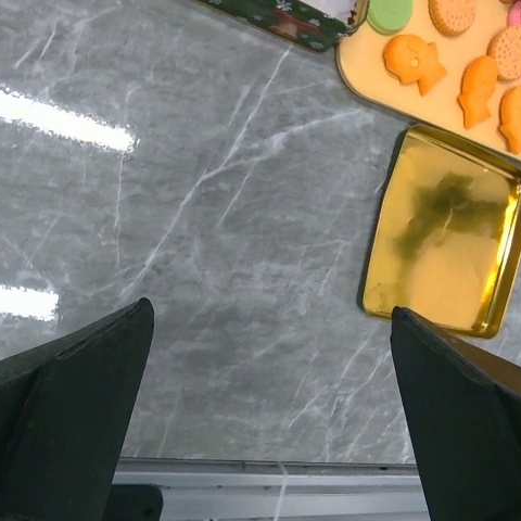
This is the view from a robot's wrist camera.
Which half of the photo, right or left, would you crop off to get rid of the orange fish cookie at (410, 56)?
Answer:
right
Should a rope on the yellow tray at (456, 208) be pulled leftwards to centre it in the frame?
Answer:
yes
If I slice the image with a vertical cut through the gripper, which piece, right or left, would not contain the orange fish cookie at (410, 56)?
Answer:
left
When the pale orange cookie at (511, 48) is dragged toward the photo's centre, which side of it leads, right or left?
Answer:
left
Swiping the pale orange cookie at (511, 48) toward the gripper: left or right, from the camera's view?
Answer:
left
